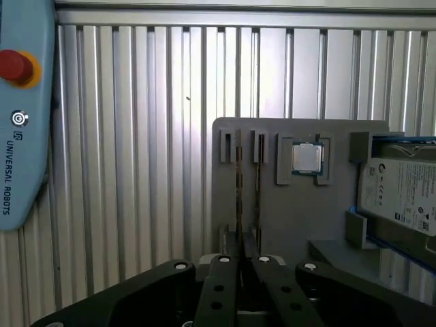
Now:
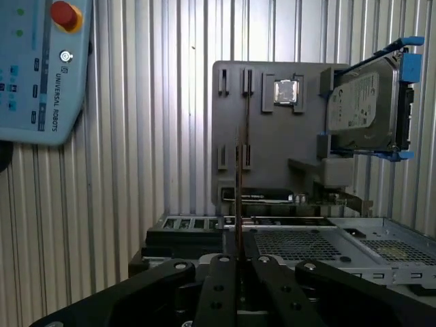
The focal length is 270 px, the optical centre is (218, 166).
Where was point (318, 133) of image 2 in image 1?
[347, 209]
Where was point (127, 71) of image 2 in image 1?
[103, 129]
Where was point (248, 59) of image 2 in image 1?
[258, 114]
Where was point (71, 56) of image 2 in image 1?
[26, 117]
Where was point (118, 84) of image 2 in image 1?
[91, 146]
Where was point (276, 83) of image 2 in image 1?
[294, 147]
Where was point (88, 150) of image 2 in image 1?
[56, 227]
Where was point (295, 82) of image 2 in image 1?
[319, 147]
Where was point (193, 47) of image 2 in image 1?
[188, 97]
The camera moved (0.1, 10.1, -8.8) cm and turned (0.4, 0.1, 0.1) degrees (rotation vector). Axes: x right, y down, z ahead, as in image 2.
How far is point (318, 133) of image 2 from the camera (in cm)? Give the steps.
In image 1: (347, 209)
Lens distortion: small
Corrected for the turn = (347, 209) rotated by (-0.4, -0.1, -0.1) degrees = (347, 211)
Parallax in y = 211 - 133 = 78 px
Pixels from centre = 211 - 166 = 45 px
Depth = (focal length * move down - pixels from centre * move ahead) / parallax = (270 * 10.1 - 45 * (-8.8)) / 78 = (2727 - (-396)) / 78 = 3123 / 78 = 40.0 cm
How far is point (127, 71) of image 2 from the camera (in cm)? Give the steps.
In image 1: (103, 129)
Lens distortion: small
Corrected for the turn = (103, 129) rotated by (-0.4, -0.1, -0.1) degrees = (102, 131)
Parallax in y = 131 - 71 = 60 px
Pixels from centre = 131 - 166 = -35 px
Depth = (focal length * move down - pixels from centre * move ahead) / parallax = (270 * 10.1 - (-35) * (-8.8)) / 60 = (2727 - 308) / 60 = 2419 / 60 = 40.3 cm
